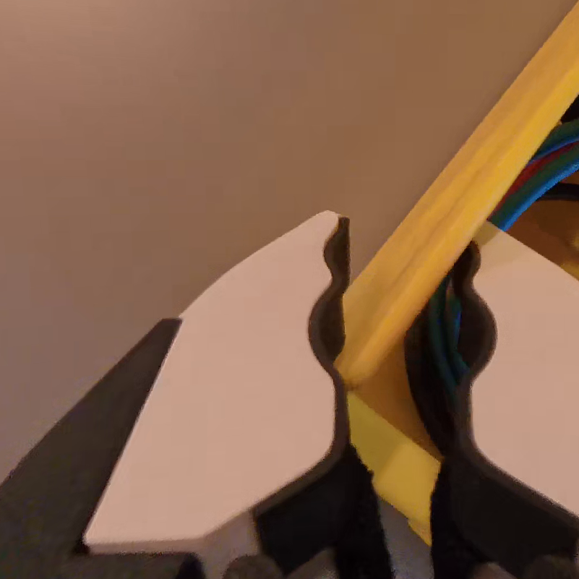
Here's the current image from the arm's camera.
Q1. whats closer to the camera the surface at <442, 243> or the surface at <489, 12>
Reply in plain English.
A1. The surface at <442, 243> is in front.

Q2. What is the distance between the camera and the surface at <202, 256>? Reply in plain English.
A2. About 19.3 cm.

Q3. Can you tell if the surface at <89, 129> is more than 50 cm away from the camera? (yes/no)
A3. No

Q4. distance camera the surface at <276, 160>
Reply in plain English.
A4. It's roughly 19.7 cm from the lens.

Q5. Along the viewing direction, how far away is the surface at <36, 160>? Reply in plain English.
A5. I'd say 18.5 cm.

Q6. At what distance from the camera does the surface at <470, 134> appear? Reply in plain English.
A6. Its depth is about 20.9 cm.

